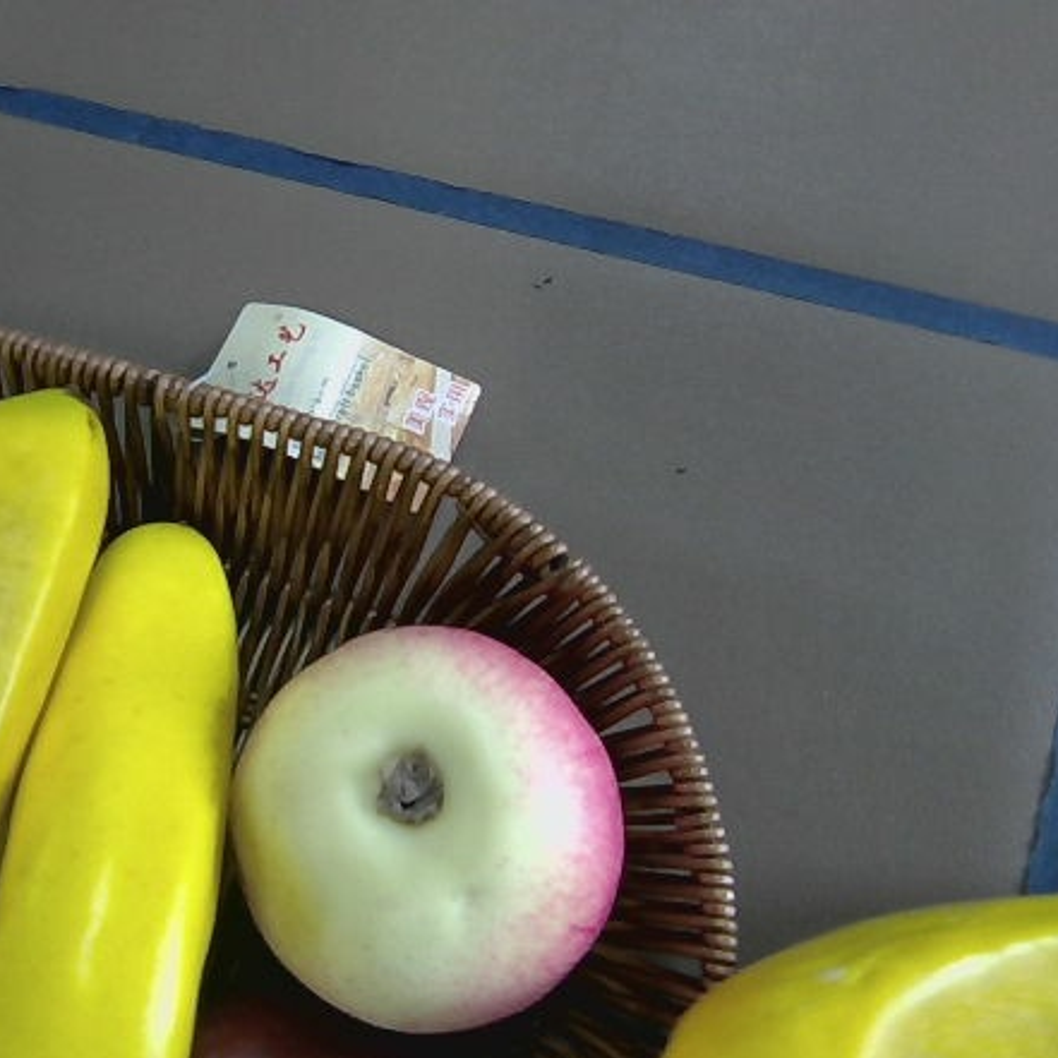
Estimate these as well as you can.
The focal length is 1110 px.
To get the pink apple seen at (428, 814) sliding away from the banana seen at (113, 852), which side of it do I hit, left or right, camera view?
left
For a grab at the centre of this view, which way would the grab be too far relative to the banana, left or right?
right
